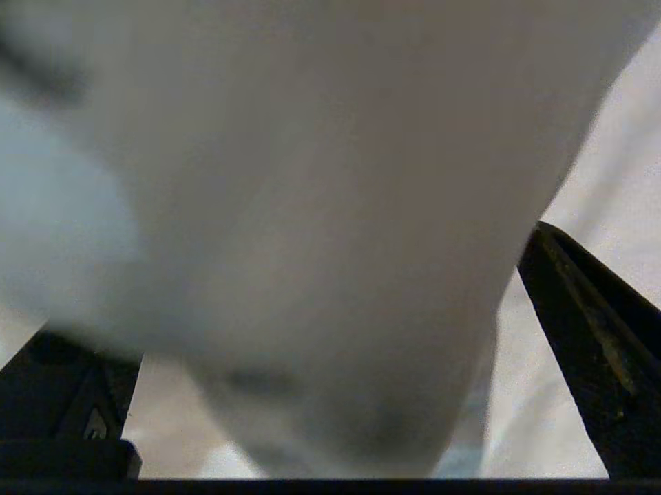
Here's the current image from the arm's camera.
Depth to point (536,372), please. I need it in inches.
7.2 inches
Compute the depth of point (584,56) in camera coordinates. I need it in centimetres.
18.5 centimetres
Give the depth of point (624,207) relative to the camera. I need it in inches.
8.0 inches
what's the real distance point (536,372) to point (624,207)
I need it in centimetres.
8.8 centimetres
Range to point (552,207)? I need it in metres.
0.184 metres
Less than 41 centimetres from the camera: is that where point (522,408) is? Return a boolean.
true
